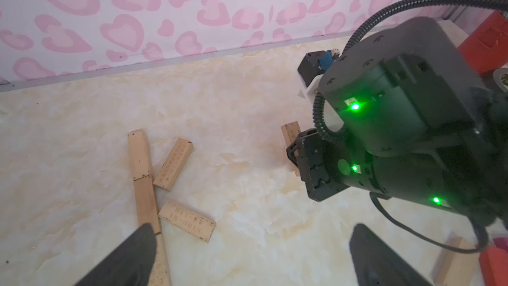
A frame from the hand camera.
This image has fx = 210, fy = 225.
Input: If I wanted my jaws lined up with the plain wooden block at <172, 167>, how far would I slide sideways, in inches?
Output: left: 4.8 inches
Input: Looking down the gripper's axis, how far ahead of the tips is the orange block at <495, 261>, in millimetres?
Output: ~104 millimetres
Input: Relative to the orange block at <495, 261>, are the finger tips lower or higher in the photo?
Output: higher
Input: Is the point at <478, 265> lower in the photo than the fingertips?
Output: yes
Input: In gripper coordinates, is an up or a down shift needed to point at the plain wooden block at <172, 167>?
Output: down
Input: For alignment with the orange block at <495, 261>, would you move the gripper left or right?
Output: right
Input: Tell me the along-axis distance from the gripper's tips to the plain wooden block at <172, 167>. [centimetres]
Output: ~18.9 centimetres
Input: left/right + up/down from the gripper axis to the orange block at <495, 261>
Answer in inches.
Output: right: 12.6 inches, down: 7.9 inches
